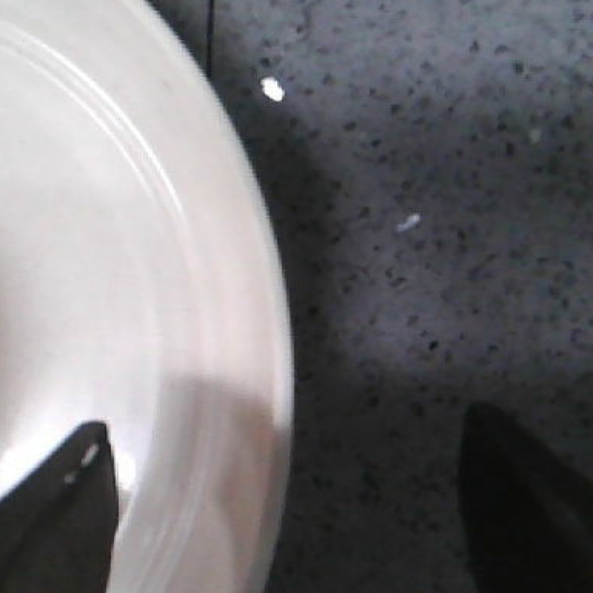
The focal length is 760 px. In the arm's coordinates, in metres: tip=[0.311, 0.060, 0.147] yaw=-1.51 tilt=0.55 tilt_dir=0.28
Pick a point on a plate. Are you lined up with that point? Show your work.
Plate: at (11, 133)
Spot straight below the gripper: (324, 453)
Error right in the image: about -0.063 m
Error up in the image: about 0.068 m
Image right, in the arm's axes = (cos(yaw), sin(yaw)) = (cos(-1.51), sin(-1.51)) = (0.061, -0.998)
Image up, in the arm's axes = (-sin(yaw), cos(yaw)) = (0.998, 0.061)
Move = error right * image right + error up * image up = -0.063 * (0.061, -0.998) + 0.068 * (0.998, 0.061) = (0.064, 0.067) m
New position = tip + move = (0.311, 0.060) + (0.064, 0.067) = (0.375, 0.127) m
Length of the move = sqrt(0.064^2 + 0.067^2) = 0.093 m
Lined up (within 0.02 m)? 0.093 >= 0.02, so no
